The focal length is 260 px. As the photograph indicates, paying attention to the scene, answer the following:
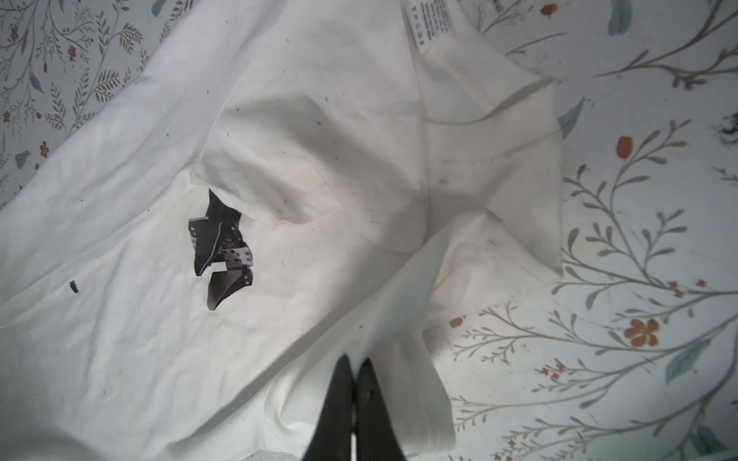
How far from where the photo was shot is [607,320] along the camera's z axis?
148mm

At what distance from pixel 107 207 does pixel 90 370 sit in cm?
17.7

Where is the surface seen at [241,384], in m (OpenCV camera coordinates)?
(-0.100, 0.132, 0.227)

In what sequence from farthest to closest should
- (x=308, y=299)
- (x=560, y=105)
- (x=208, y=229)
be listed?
(x=208, y=229) → (x=308, y=299) → (x=560, y=105)

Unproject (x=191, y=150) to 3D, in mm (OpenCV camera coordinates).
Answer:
(-146, -62, 230)

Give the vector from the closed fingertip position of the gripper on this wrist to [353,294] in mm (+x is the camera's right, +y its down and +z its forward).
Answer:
(-1, -2, 98)

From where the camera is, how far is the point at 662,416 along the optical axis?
0.143 metres

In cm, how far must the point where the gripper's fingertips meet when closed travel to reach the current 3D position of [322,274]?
10.8

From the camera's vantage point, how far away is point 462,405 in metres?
0.175

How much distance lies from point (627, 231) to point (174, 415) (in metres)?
0.386

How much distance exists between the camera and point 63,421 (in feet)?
1.017

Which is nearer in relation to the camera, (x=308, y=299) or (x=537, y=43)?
(x=537, y=43)

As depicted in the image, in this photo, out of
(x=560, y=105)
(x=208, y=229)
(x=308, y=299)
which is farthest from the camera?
(x=208, y=229)

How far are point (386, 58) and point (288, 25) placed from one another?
82 mm

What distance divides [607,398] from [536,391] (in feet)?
0.117

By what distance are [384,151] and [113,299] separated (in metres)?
0.310

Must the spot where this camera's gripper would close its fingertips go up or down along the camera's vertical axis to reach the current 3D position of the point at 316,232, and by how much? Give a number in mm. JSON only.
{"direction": "up", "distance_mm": 45}

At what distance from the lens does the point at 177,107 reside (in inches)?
9.04

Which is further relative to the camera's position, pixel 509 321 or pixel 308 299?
pixel 308 299

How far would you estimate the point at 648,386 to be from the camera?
14.5 cm

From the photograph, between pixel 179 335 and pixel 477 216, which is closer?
pixel 477 216

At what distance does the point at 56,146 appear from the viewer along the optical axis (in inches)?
11.48

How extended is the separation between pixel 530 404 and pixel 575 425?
2.5cm

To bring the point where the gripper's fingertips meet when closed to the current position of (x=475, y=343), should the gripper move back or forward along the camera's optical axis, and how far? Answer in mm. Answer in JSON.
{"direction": "forward", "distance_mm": 76}

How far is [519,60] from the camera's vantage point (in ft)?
0.504

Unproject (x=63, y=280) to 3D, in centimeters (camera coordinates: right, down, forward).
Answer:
(-33.0, 5.9, 29.2)

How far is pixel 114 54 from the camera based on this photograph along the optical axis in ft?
0.834
